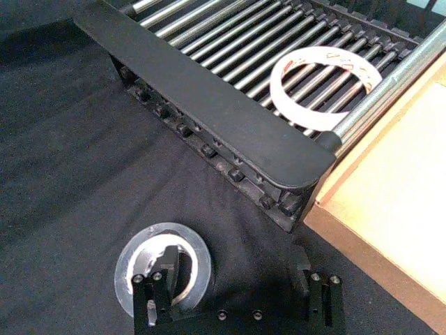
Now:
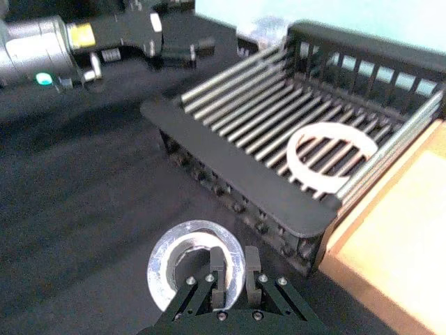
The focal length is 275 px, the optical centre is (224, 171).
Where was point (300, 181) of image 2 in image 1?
[286, 117]
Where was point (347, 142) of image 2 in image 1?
[344, 71]
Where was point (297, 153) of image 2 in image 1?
[283, 84]
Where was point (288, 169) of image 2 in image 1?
[271, 103]
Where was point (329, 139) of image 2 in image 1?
[323, 67]
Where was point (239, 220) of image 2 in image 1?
[210, 166]
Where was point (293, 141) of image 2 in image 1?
[279, 69]
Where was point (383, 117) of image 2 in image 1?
[388, 42]
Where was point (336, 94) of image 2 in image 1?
[332, 13]
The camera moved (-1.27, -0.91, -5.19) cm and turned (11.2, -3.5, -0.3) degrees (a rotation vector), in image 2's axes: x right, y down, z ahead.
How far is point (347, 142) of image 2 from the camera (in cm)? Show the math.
In image 1: (344, 71)
Lens distortion: small
Without the rotation = (344, 71) rotated by (-11.2, 3.5, 0.3) degrees = (358, 127)
Parallax in y = 127 - 142 = -15 px
Pixels from centre = 127 - 171 = -44 px
Depth = (focal length * move down - pixels from centre * move ahead) / parallax = (275 * (-0.91) - (-44) * (-5.19)) / (-15) = (-250.25 - 228.36) / (-15) = -478.61 / (-15) = 31.9 cm
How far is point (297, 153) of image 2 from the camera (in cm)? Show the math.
In image 1: (283, 84)
Lens distortion: small
Without the rotation = (283, 84) rotated by (-11.2, 3.5, 0.3) degrees = (298, 140)
Parallax in y = 140 - 153 = -13 px
Pixels from centre = 140 - 171 = -31 px
Depth = (focal length * move down - pixels from centre * move ahead) / parallax = (275 * (-0.91) - (-31) * (-5.19)) / (-13) = (-250.25 - 160.89) / (-13) = -411.14 / (-13) = 31.6 cm
